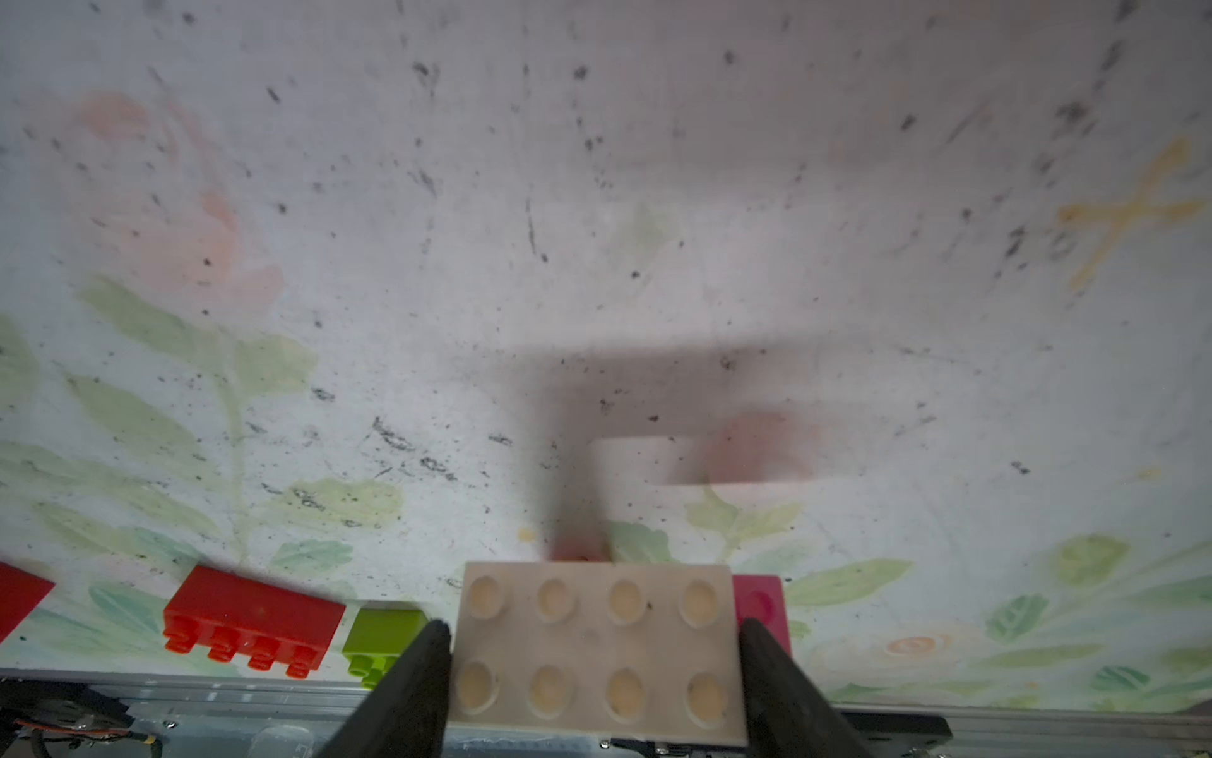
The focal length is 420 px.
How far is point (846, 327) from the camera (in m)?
0.102
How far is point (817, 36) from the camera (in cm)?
6.9
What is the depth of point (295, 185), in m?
0.086
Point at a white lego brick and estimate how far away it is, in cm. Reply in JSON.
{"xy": [600, 649], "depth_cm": 8.1}
